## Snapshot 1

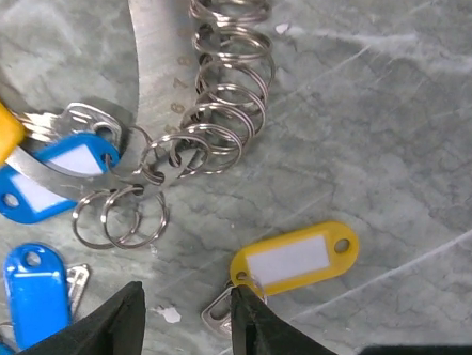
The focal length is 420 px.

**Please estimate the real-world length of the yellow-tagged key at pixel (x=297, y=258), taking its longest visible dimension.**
2.0 inches

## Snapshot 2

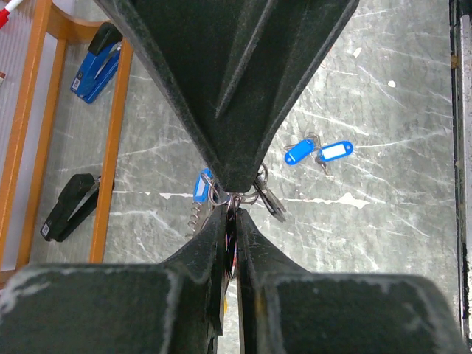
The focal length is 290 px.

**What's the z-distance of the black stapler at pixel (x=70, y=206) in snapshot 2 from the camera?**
19.1 inches

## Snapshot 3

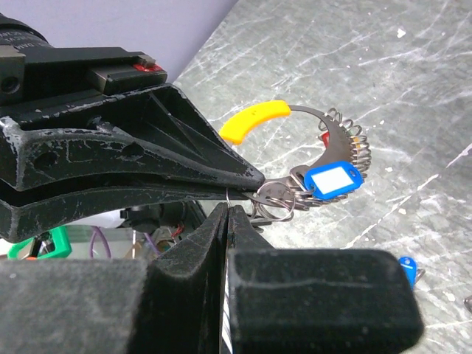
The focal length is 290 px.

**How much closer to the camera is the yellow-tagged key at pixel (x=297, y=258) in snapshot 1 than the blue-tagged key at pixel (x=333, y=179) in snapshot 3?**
1.0 inches

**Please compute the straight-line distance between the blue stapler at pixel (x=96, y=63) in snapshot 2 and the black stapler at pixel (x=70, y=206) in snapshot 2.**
10.4 inches

